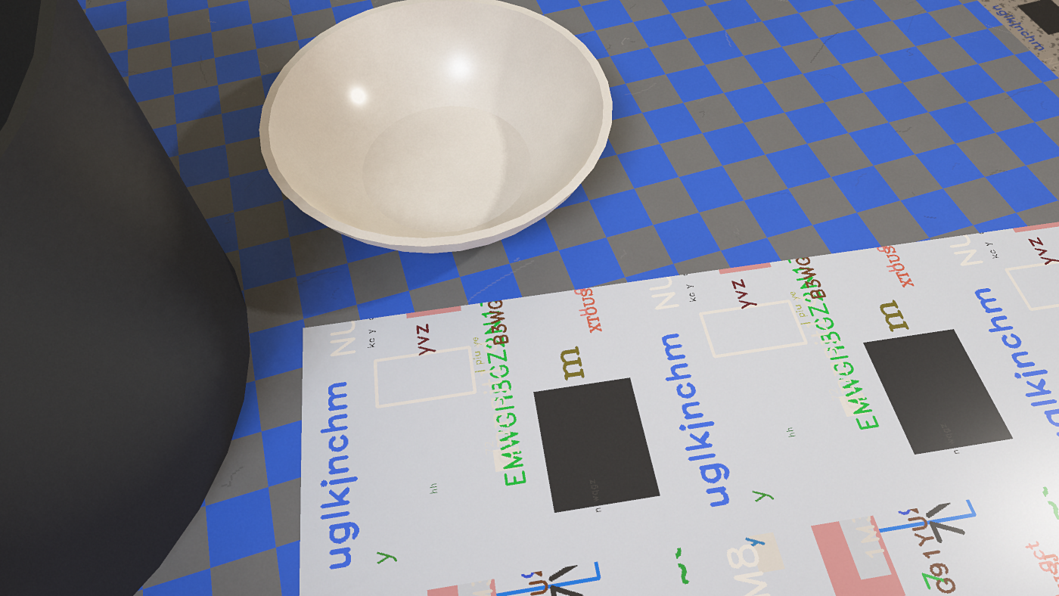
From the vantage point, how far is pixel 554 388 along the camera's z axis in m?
0.220

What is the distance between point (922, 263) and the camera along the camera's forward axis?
0.795 feet

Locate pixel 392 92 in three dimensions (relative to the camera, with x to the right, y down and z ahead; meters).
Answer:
(-0.052, -0.079, 0.277)

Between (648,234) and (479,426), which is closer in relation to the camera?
(479,426)

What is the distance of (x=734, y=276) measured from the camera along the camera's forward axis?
0.790 feet

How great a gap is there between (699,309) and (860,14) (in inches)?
6.83

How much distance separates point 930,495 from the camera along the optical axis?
0.659 feet

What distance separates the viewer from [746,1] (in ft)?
1.045

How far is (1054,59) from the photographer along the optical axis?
4.651 ft

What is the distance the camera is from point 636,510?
20.0 cm

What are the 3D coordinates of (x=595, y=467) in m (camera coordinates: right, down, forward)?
(0.019, 0.049, 0.207)

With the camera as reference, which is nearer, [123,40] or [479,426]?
[479,426]

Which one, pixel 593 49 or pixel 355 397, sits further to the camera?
pixel 593 49

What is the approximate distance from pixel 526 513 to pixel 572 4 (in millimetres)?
225

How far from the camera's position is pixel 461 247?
0.215 m

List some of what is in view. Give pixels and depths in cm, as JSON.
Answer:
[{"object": "bowl", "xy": [436, 123], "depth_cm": 27.6}]

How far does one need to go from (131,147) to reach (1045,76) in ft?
1.079

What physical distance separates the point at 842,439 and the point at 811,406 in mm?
13
